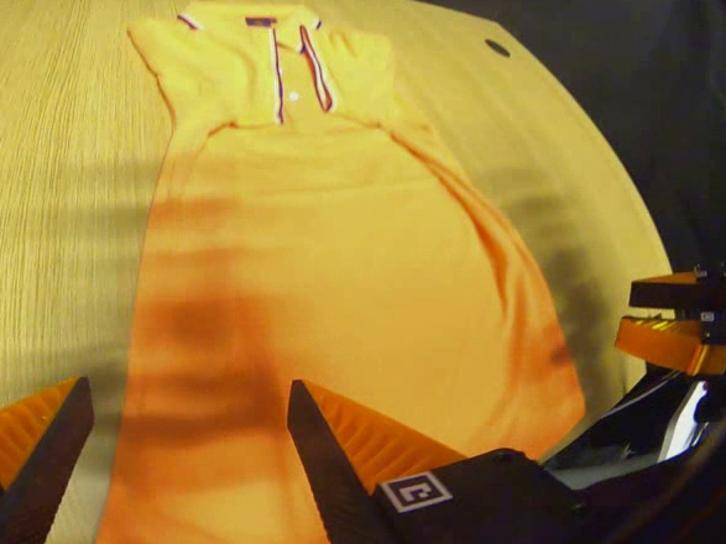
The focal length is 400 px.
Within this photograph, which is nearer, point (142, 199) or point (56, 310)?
point (56, 310)

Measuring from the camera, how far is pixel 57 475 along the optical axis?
75 millimetres

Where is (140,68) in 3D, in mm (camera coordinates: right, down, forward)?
(-183, -209, 267)

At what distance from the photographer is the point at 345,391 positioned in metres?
0.22

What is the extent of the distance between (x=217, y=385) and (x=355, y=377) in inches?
3.06

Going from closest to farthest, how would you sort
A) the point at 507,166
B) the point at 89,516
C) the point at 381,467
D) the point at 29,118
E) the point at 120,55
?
1. the point at 381,467
2. the point at 89,516
3. the point at 29,118
4. the point at 120,55
5. the point at 507,166

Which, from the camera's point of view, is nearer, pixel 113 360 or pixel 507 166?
pixel 113 360

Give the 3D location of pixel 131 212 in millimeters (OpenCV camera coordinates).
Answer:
(-141, -41, 209)

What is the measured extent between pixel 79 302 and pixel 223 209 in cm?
10.9

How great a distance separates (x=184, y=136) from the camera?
0.25m

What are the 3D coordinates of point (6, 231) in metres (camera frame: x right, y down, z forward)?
(-0.212, -0.023, 0.166)

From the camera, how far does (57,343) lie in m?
0.16

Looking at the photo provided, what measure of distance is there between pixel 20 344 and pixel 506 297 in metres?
0.32

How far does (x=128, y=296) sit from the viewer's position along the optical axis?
0.620 ft

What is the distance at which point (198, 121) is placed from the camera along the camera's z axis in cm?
25.7

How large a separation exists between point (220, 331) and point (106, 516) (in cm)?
13.3

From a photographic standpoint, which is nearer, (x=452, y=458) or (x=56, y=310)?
(x=452, y=458)

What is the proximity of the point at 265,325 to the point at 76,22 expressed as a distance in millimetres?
427

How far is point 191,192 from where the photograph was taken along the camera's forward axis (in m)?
0.23

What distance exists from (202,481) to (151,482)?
0.084ft

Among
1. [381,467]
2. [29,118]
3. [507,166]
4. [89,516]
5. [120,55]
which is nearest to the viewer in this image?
[381,467]

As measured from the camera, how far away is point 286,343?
21.3 cm

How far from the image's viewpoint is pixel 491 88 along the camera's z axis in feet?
1.60
